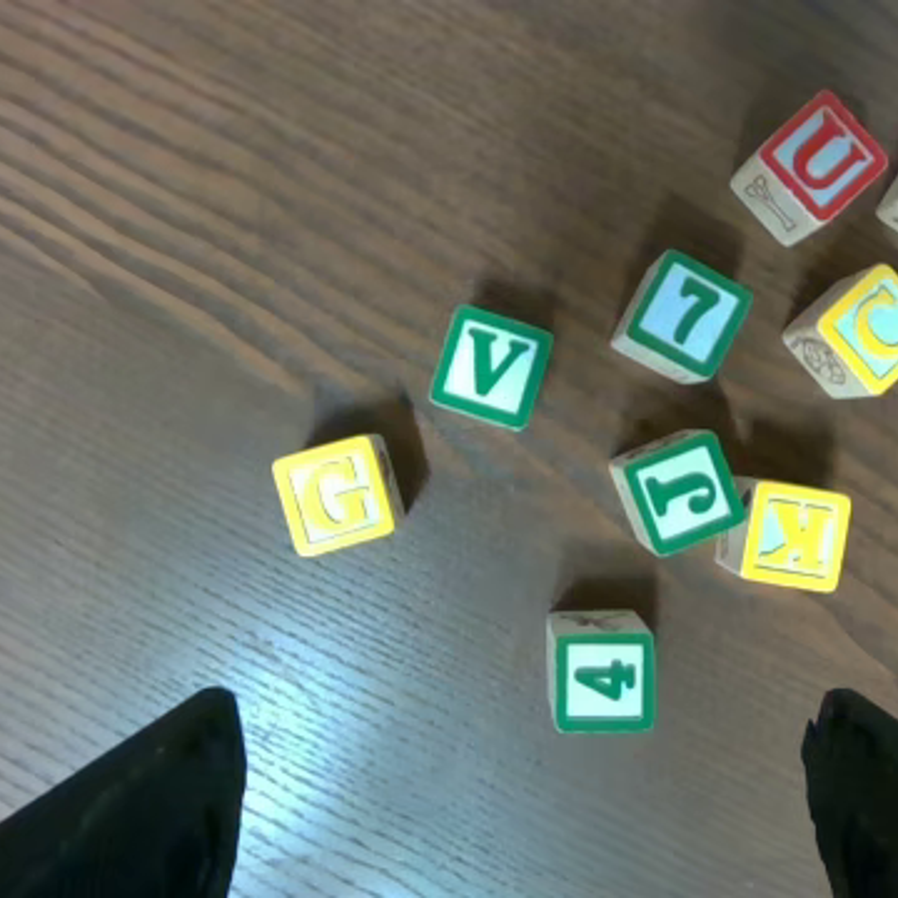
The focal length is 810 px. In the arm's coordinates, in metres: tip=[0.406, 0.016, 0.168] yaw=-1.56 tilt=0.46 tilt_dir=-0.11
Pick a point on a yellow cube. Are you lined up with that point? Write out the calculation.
Yellow cube: at (333, 477)
Where the gripper would land: (483, 551)
Gap right in the image ≈ -0.045 m
Gap up in the image ≈ 0.025 m
Image right, in the arm's axes = (cos(yaw), sin(yaw)) = (cos(-1.56), sin(-1.56)) = (0.011, -1.000)
Image up, in the arm's axes = (-sin(yaw), cos(yaw)) = (1.000, 0.011)
Move = gap right × image right + gap up × image up = -0.045 × (0.011, -1.000) + 0.025 × (1.000, 0.011) = (0.025, 0.045) m
Target = tip + move = (0.406, 0.016) + (0.025, 0.045) = (0.431, 0.061) m
Length of the move = √(0.025² + 0.045²) = 0.051 m
Lined up (within 0.02 m)? 0.051 ≥ 0.02, so no
